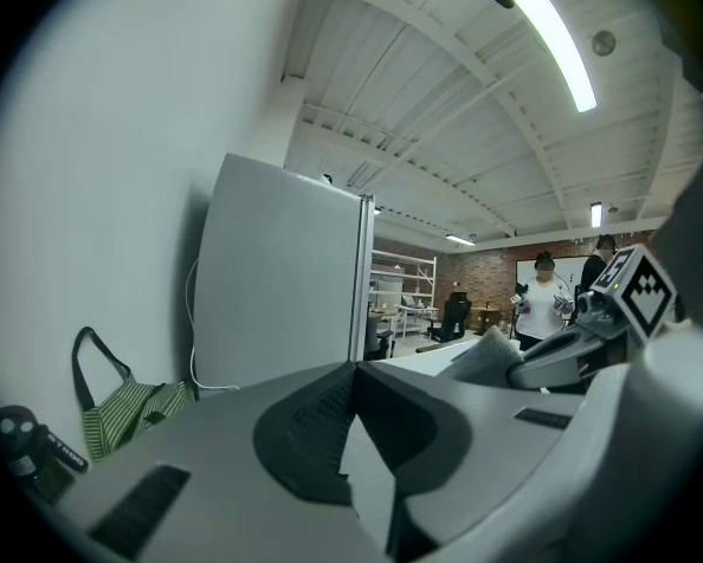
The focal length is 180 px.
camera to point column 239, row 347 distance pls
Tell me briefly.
Estimated at 44.9 cm.
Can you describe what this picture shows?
A wide-angle view past a gripper shows a tall grey appliance or cabinet beside a white wall, a green striped item with a dark strap, and a large room with shelves, a brick wall and people in the background.
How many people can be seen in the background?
Two people can be seen in the background.
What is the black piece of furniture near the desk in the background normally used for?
Sitting on
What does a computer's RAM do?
It temporarily holds the data and programs the computer is currently using.
